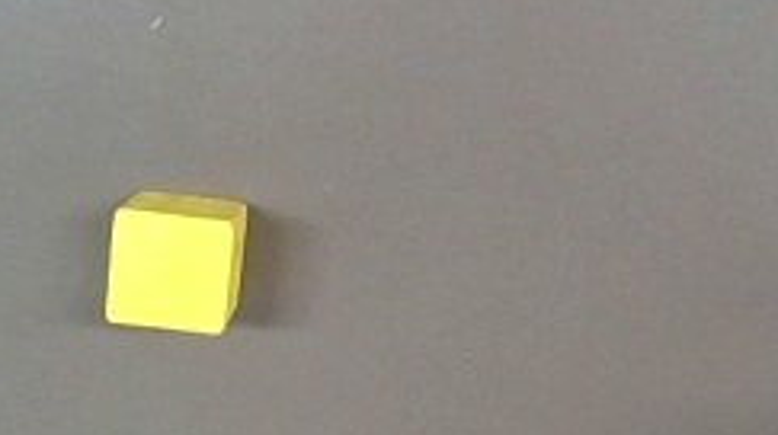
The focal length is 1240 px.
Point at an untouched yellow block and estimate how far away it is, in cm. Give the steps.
Pixel: (174, 254)
Endpoints: (108, 255), (242, 270)
Apparent span = √((242 − 108)² + (270 − 255)²) = 135 px
True span ≈ 5.5 cm
Distance from the camera = focal length × true span ÷ apparent span = 1240 × 5.5 ÷ 135 = 50.5 cm
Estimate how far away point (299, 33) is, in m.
0.545
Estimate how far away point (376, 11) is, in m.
0.544
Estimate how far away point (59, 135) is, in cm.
55.2
